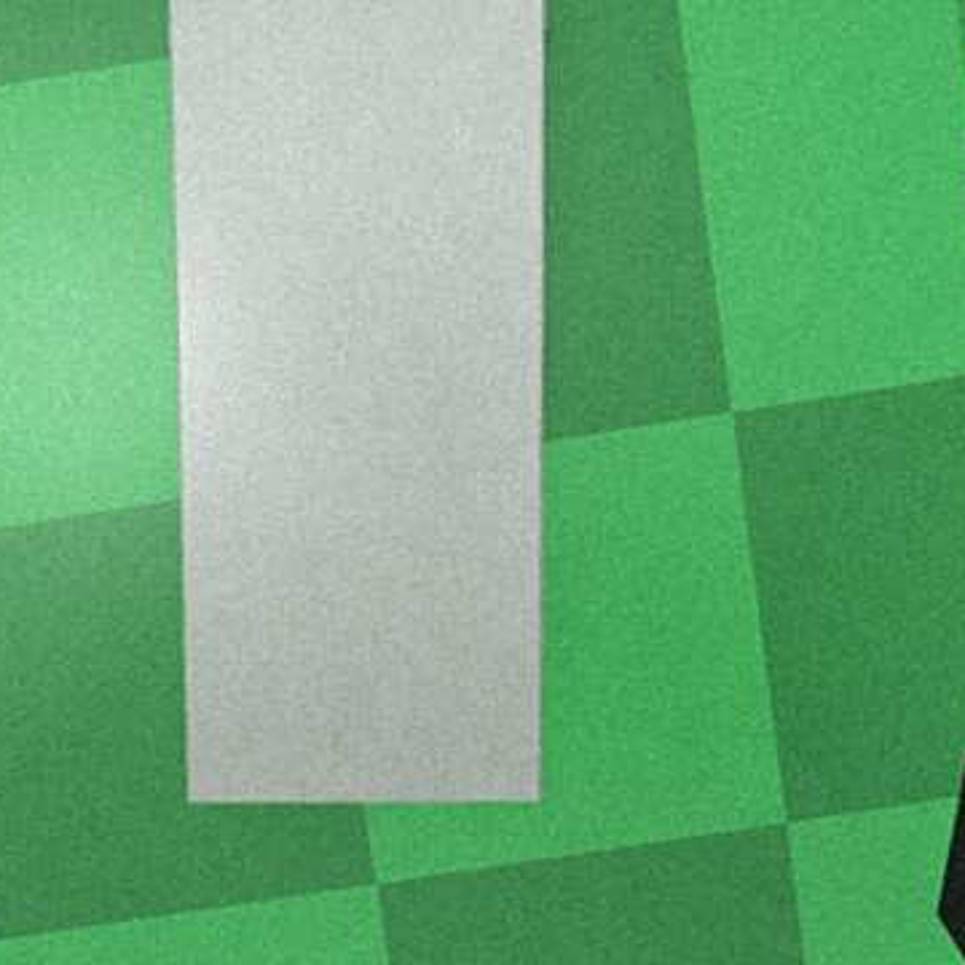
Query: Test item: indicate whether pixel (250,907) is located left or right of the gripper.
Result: Left
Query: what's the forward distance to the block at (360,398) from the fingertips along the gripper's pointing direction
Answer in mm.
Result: 26 mm
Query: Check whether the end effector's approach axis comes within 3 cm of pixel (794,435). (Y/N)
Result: N
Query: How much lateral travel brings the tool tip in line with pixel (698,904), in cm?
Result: Right by 3.2 cm
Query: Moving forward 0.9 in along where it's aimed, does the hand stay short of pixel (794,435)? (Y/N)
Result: Y
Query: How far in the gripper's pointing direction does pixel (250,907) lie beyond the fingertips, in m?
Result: 0.036 m
